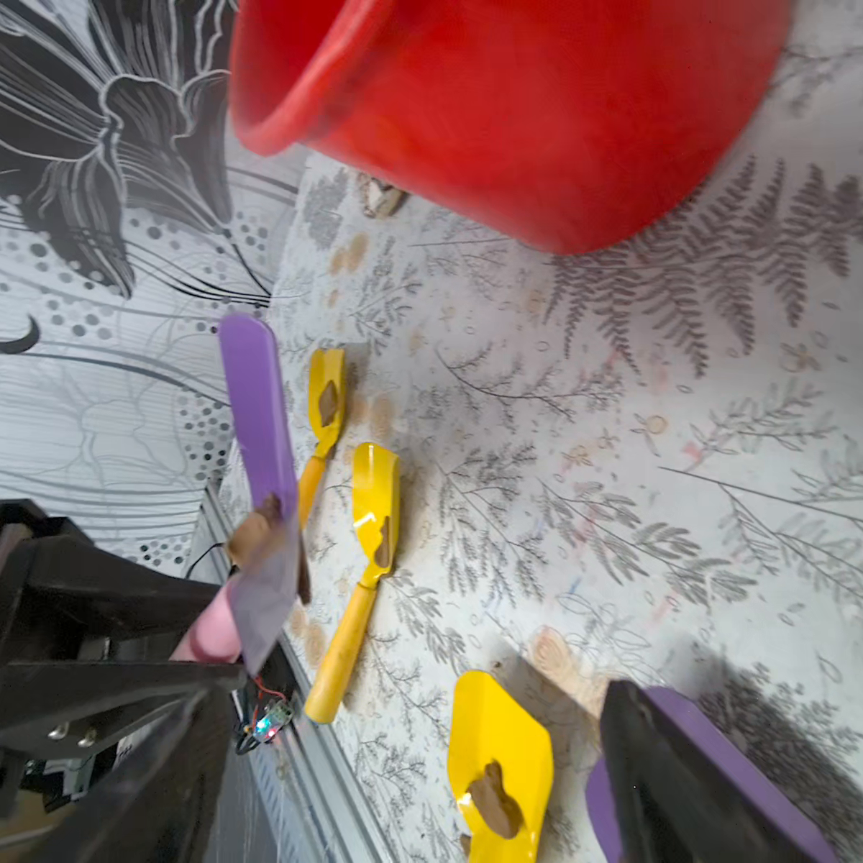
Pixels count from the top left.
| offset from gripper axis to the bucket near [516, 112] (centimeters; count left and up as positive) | (-3.4, +10.6) |
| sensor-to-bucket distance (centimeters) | 17.0 |
